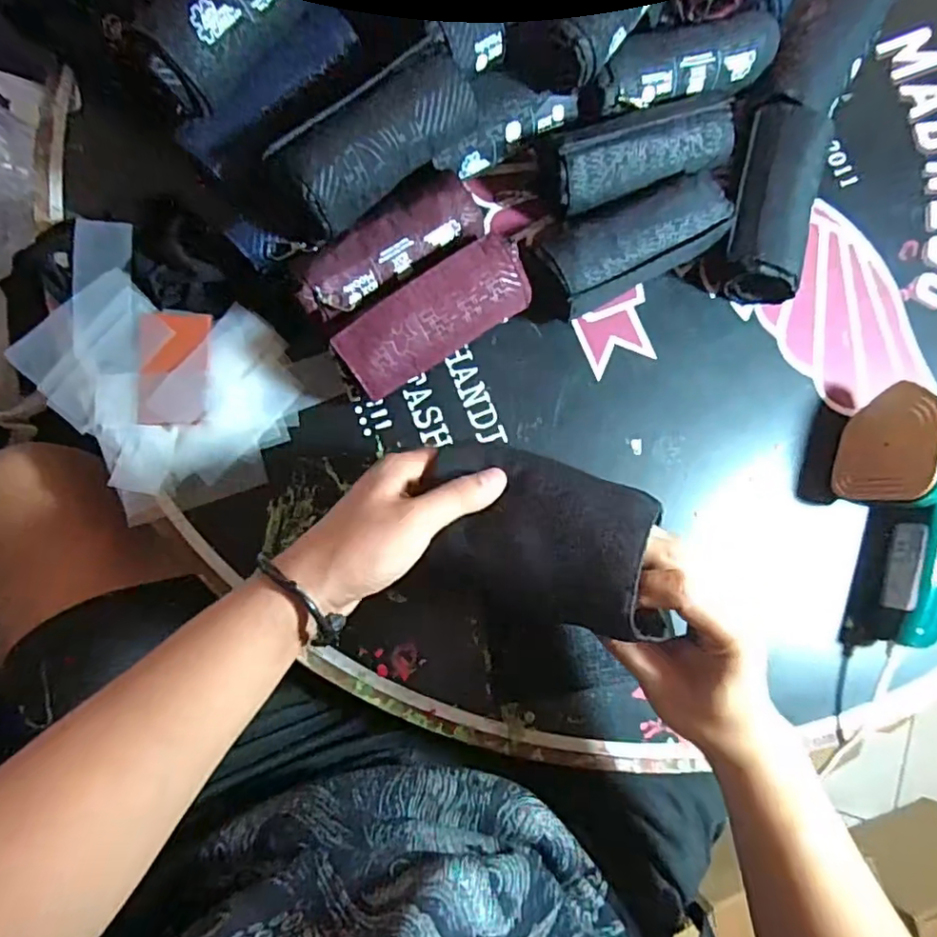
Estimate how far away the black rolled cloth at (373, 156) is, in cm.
40.0
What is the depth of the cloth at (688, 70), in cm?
46.6
